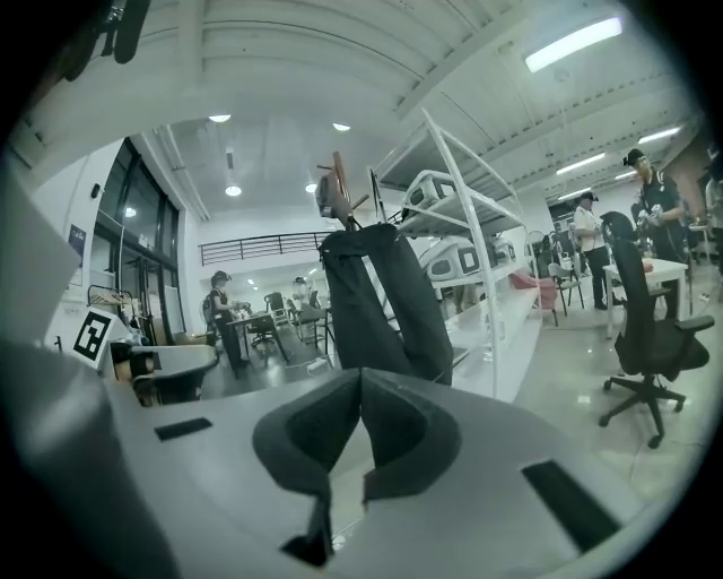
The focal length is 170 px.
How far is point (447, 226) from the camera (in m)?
1.283
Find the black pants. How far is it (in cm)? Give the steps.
Pixel: (379, 307)
Opposite edges: (333, 317), (435, 300)
Size in pixels = sqrt((435 - 333)**2 + (317 - 300)**2) = 103 px
Real size ~ 27.0 cm
Depth = focal length * real size / size in pixels = 170 * 27.0 / 103 = 44.6 cm
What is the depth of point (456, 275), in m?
0.849
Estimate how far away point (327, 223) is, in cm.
645.4
